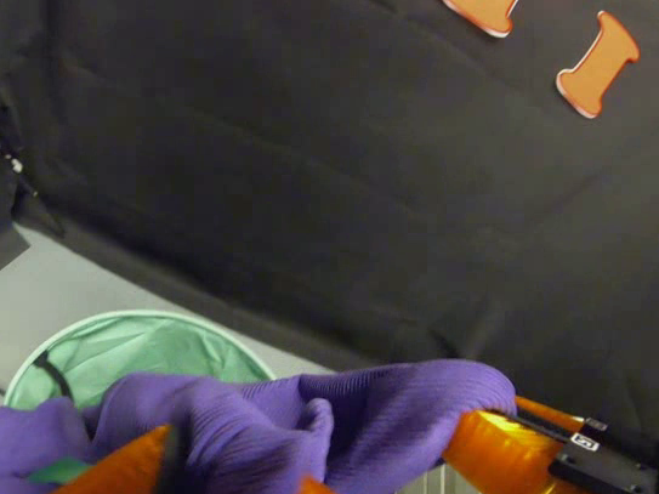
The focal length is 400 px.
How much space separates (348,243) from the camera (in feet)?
2.48

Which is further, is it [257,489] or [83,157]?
[83,157]

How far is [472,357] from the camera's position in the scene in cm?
83.2

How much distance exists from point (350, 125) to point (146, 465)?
0.62 meters

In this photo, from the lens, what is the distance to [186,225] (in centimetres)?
73.2

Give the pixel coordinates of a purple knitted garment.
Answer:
[274,420]

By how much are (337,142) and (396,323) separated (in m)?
0.46

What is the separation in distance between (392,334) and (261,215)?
0.43m

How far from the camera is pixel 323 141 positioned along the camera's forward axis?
0.63 meters

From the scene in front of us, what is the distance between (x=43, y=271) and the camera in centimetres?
63.6

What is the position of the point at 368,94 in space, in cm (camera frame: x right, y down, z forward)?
(7.8, -27.8, 58.9)

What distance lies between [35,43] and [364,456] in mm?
849

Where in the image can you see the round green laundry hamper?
[153, 347]

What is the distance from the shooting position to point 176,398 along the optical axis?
0.13 metres

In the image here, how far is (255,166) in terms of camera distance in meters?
0.66

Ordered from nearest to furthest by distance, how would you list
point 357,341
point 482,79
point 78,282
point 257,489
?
point 257,489 < point 482,79 < point 78,282 < point 357,341

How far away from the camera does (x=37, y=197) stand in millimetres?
670

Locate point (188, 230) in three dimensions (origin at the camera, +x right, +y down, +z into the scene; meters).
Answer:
(-0.279, -0.041, 0.738)

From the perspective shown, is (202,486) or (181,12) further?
(181,12)
